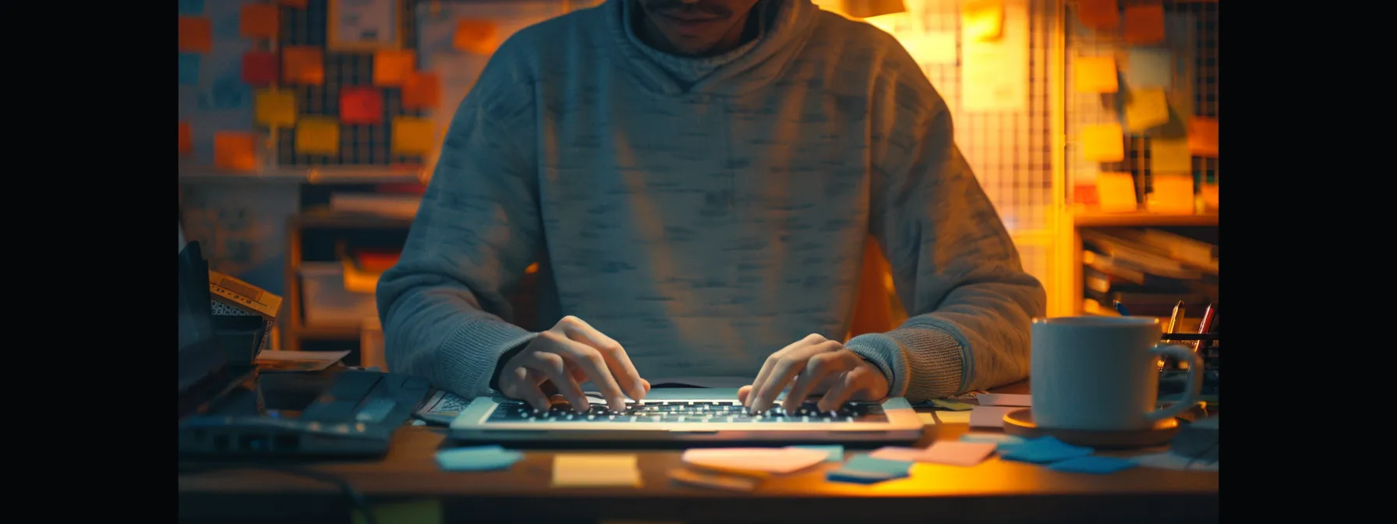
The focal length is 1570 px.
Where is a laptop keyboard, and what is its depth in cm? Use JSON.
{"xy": [687, 412], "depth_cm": 109.5}
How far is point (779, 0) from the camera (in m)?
1.640
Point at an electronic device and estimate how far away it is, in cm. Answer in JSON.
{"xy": [684, 423], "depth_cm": 104.9}
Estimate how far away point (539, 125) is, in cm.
162.2
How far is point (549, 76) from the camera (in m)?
1.642
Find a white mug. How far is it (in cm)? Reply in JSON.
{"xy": [1102, 373], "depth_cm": 103.0}
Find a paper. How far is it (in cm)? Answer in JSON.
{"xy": [755, 458], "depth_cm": 97.6}
